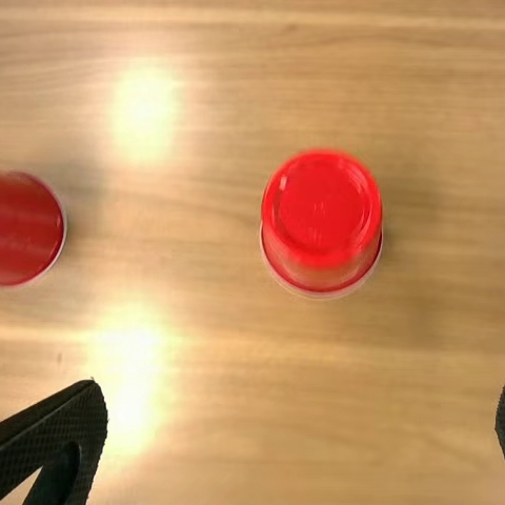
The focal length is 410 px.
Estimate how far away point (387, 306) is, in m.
0.320
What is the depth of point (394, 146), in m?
0.329
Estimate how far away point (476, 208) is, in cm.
32.2
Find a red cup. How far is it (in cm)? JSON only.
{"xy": [17, 220], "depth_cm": 29.1}
